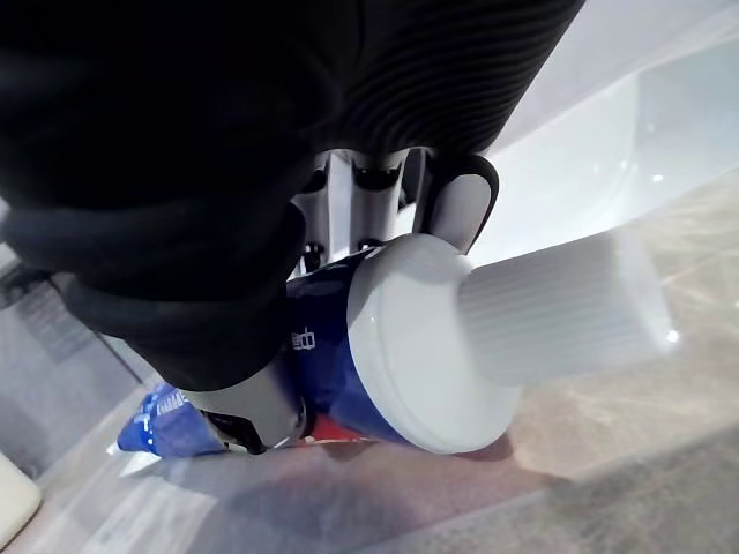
What's the range from the camera to the point at x=61, y=349? -> Roughly 65.6 centimeters
I want to know how far the point at x=346, y=264 is from the camera. -> Roughly 9.1 centimeters
Looking at this photo, what's the depth of the point at x=473, y=141? -> Roughly 8.5 centimeters
Depth reading at the point at x=331, y=266? -> Roughly 9.8 centimeters
What distance is the point at x=46, y=343 from the camera at? -> Roughly 65.7 centimeters
distance from camera to the point at x=554, y=32? -> Roughly 6.2 centimeters
Guess how far the point at x=424, y=276 is from the lens. -> Roughly 7.9 centimeters
Kindly provide the distance between the point at x=346, y=264 and the point at x=424, y=276. -> Roughly 2.2 centimeters
